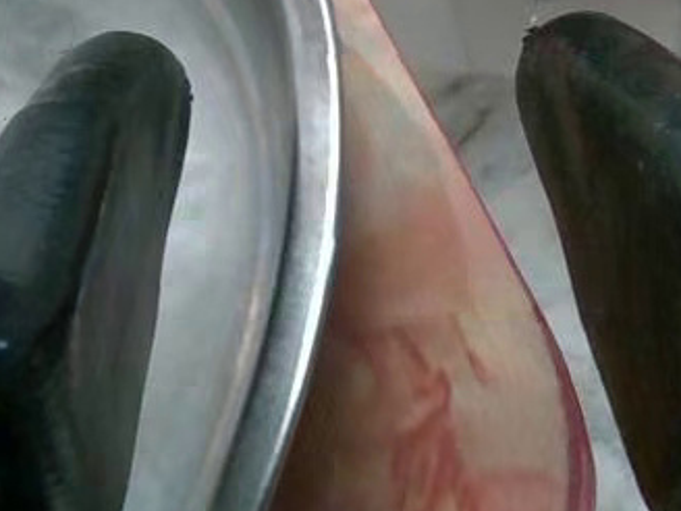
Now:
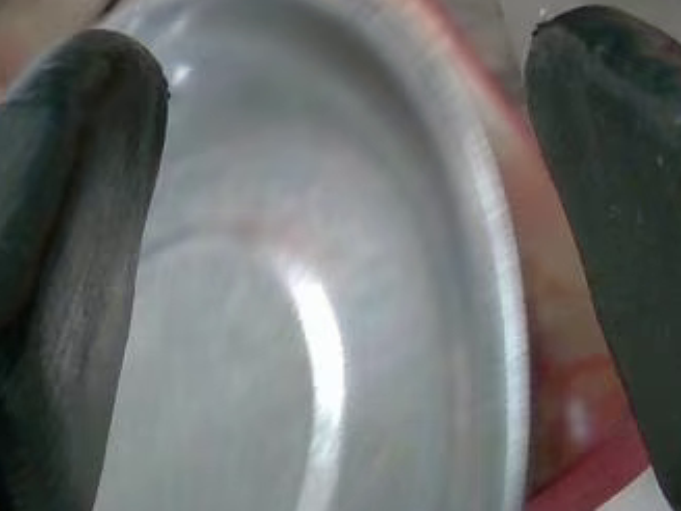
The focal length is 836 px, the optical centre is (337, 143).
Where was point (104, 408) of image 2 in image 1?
on the gripper
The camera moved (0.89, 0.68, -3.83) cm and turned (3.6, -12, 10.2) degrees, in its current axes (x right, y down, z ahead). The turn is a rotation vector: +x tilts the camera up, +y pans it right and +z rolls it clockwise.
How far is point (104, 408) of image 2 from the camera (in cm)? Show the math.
Match in image 1: it moves with the camera, so can't triangulate
Estimated depth ≈ 7.4 cm
